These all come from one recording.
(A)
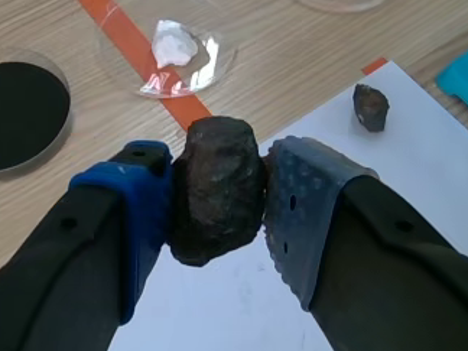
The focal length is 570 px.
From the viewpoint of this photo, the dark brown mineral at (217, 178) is 0.136 m away.
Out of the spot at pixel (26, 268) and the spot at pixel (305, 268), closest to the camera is the spot at pixel (26, 268).
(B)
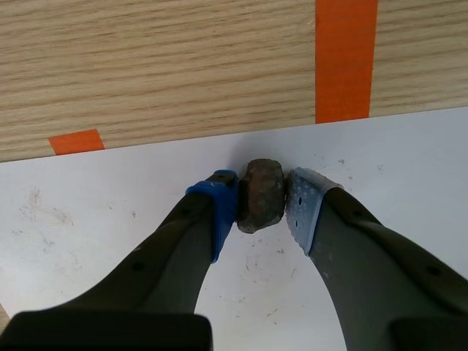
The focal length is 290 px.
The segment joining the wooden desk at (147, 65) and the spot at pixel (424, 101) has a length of 0.101 m.
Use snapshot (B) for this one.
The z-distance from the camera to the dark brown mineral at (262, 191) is 0.120 m.
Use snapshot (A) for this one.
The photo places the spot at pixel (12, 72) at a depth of 0.342 m.
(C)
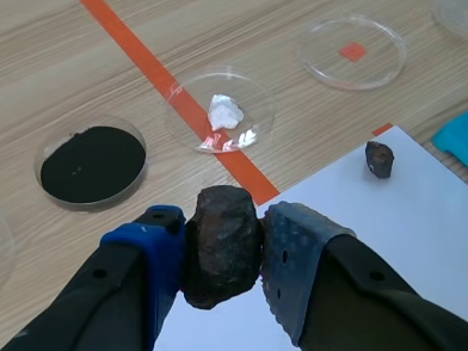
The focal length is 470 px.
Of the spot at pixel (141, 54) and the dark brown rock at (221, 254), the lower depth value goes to the dark brown rock at (221, 254).
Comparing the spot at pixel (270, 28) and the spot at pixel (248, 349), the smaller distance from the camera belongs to the spot at pixel (248, 349).
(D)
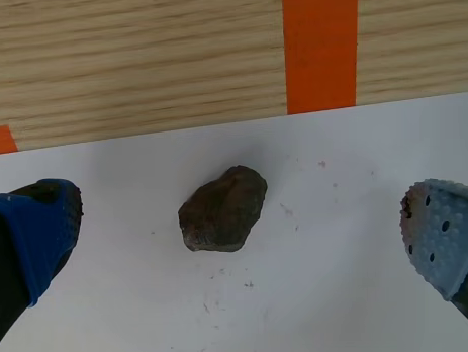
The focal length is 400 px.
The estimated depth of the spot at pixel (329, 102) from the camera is 0.120 m.
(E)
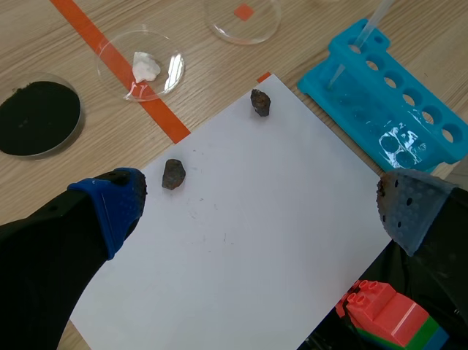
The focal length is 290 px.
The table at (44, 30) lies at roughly 0.306 m from the camera.
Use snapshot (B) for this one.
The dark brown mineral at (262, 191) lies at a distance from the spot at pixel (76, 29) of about 0.088 m.
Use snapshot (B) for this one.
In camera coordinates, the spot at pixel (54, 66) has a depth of 0.100 m.
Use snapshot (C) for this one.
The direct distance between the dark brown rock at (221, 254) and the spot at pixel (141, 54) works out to 0.352 m.
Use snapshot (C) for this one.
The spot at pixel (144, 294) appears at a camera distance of 0.114 m.
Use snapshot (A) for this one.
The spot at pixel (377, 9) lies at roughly 0.390 m from the camera.
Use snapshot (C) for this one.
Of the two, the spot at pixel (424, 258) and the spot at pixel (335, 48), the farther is the spot at pixel (335, 48).
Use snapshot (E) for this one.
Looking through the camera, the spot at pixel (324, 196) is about 0.284 m away.
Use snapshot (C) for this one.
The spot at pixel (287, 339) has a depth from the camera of 0.289 m.
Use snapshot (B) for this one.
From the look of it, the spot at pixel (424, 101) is 0.105 m from the camera.
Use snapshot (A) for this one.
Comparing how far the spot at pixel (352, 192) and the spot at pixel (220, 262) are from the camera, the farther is the spot at pixel (220, 262).
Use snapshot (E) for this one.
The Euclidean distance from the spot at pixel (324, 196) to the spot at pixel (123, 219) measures 0.224 m.
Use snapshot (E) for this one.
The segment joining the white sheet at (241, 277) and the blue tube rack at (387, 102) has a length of 0.198 m.
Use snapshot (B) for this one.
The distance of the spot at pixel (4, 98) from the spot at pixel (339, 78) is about 0.122 m.
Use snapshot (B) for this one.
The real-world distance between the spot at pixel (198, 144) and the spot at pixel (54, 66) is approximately 0.057 m.
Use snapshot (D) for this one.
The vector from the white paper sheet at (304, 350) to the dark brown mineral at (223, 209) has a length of 0.080 m.
